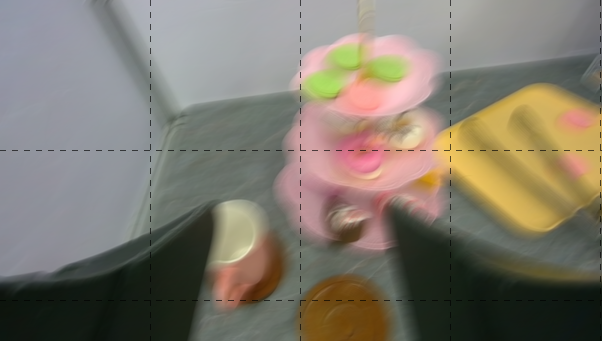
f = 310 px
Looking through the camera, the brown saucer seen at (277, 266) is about 17 inches away.
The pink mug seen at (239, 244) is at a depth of 17 inches.
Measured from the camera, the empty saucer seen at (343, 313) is 15 inches away.
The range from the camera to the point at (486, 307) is 3 inches.
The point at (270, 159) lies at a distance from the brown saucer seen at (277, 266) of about 8 inches.
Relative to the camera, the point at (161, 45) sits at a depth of 24 inches.
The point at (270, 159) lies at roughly 23 inches from the camera.
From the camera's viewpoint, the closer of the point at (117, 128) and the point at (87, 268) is the point at (87, 268).
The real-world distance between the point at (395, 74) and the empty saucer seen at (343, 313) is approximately 11 inches.
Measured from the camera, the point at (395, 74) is 13 inches away.
